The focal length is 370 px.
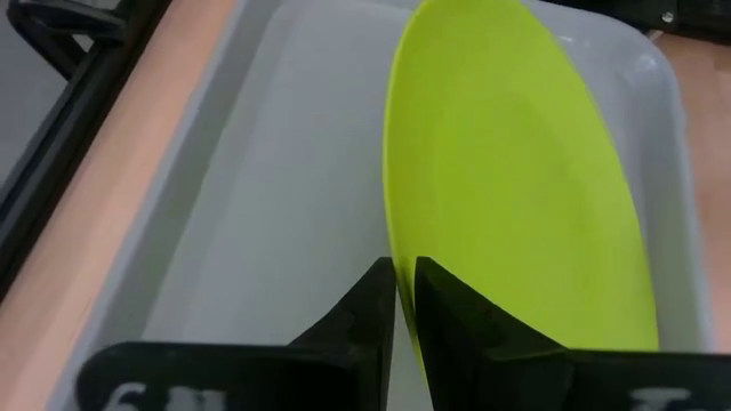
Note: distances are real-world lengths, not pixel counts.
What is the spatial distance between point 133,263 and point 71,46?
7.04 inches

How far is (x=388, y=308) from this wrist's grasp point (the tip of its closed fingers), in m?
0.032

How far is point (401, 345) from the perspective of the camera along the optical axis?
8.50 inches

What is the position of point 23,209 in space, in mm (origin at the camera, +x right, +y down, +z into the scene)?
(-209, 0, 222)

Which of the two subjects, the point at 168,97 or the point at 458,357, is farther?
the point at 168,97

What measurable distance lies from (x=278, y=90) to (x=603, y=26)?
269mm

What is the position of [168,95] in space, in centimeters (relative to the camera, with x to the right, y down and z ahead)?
(-14.7, -8.3, 26.9)

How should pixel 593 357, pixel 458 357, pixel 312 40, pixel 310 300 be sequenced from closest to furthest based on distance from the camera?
pixel 593 357 < pixel 458 357 < pixel 310 300 < pixel 312 40

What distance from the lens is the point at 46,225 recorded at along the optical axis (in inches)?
9.12

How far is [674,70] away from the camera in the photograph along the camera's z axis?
1.044 ft

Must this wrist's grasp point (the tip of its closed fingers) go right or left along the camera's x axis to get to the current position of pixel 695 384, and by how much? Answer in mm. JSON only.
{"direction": "right", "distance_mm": 21}

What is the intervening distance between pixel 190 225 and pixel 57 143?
101mm

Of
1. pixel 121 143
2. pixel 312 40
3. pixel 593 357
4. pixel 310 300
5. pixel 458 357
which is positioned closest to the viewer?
pixel 593 357

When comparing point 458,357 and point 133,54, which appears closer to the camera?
point 458,357

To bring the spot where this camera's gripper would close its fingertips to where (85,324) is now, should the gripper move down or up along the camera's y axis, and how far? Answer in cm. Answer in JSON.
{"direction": "down", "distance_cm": 4.2}

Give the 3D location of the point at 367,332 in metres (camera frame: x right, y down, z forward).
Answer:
(0.000, 0.021, 0.063)

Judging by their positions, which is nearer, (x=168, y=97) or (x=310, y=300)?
(x=310, y=300)

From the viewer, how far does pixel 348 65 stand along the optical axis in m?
0.291

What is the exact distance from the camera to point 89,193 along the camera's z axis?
0.783 feet

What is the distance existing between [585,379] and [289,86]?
0.280m

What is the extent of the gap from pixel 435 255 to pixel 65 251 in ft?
0.761

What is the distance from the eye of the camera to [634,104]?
0.968 ft

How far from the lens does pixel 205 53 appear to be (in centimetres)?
28.4

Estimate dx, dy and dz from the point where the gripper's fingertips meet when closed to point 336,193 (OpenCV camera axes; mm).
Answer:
(-32, -30, 142)

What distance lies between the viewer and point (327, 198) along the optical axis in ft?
0.819

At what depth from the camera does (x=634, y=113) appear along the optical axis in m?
0.293

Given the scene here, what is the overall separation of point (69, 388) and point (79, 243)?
3.47 inches
